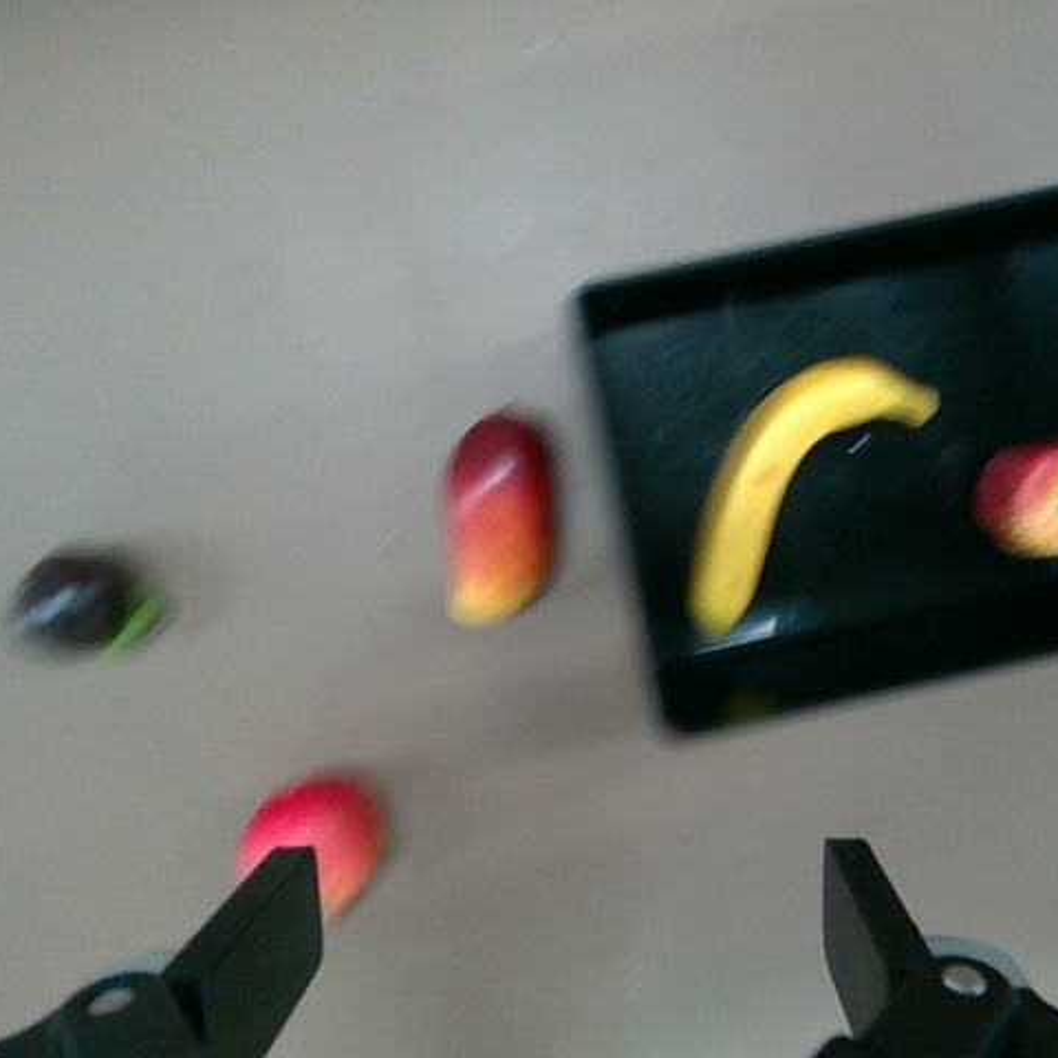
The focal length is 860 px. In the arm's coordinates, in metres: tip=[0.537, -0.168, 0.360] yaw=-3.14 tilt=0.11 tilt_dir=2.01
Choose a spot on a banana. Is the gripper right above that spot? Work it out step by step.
Banana: at (836, 395)
Going straight down, the gripper lands at: (586, 529)
Gap right in the picture ≈ 0.145 m
Gap up in the picture ≈ 0.080 m
Picture right, in the arm's axes = (cos(yaw), sin(yaw)) = (cos(-3.14), sin(-3.14)) = (-1.000, -0.002)
Picture up, in the arm's axes = (-sin(yaw), cos(yaw)) = (0.002, -1.000)
Move = gap right × picture right + gap up × picture up = 0.145 × (-1.000, -0.002) + 0.080 × (0.002, -1.000) = (-0.145, -0.080) m
Target = tip + move = (0.537, -0.168) + (-0.145, -0.080) = (0.392, -0.248) m
Distance to move = √((-0.145)² + (-0.080)²) = 0.166 m
Lined up (within 0.02 m)? 0.166 ≥ 0.02, so no
